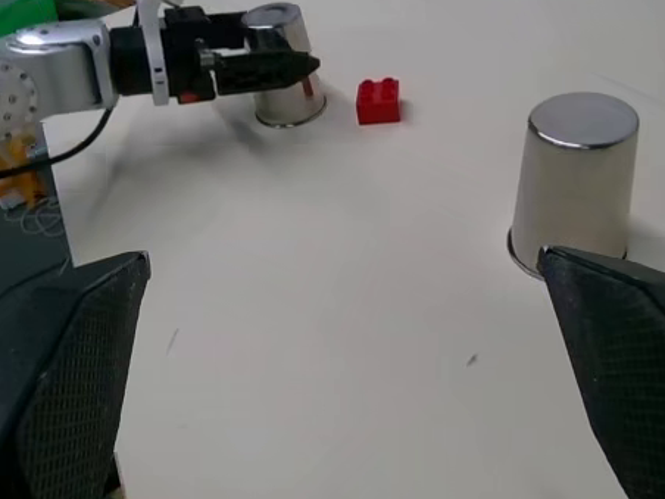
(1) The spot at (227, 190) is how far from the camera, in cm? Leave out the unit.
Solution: 38.9
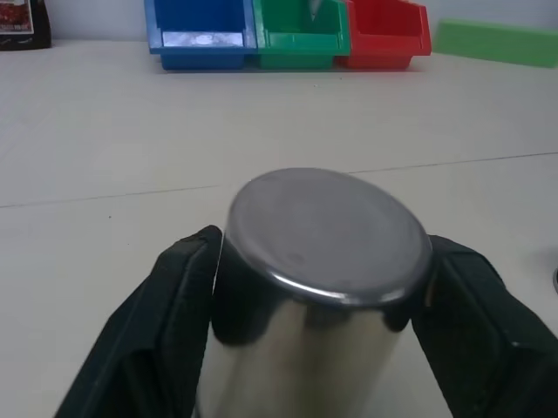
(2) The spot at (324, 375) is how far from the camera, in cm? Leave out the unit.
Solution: 7.3
